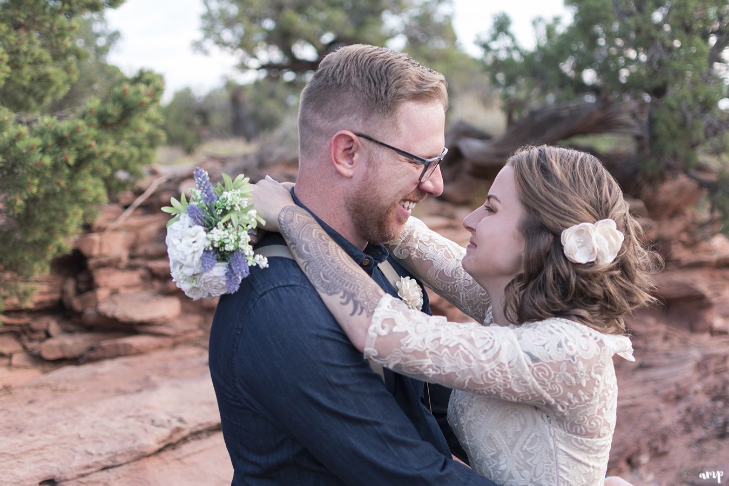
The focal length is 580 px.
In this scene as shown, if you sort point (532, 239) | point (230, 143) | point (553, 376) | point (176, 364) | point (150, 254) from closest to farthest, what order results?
1. point (553, 376)
2. point (532, 239)
3. point (176, 364)
4. point (150, 254)
5. point (230, 143)

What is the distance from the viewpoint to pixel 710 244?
400 inches

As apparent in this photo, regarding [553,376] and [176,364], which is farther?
[176,364]

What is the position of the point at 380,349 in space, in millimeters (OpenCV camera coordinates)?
(54, 361, 1960)

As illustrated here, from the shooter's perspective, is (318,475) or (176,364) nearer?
(318,475)

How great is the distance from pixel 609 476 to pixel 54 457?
357 cm

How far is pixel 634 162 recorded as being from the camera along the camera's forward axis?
368 inches

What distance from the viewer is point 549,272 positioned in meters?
2.32

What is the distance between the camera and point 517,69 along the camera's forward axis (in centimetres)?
942

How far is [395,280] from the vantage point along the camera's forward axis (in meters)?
2.96

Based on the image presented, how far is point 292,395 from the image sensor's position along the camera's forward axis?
1.93 meters

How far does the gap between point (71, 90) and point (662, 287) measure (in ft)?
35.4

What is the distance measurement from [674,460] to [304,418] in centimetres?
715

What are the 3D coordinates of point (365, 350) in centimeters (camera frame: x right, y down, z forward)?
(0, 37, 196)

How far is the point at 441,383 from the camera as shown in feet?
6.59

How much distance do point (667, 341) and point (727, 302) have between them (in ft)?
5.99

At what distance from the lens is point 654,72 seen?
8172 millimetres

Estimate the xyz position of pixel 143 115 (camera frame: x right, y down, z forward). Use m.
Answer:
(-2.10, -1.21, 5.47)

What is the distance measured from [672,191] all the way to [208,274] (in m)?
9.40

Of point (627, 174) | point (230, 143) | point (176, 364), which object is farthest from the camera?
point (230, 143)

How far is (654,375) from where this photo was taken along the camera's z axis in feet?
26.1

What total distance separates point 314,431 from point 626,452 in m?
6.48

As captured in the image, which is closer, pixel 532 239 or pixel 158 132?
pixel 532 239
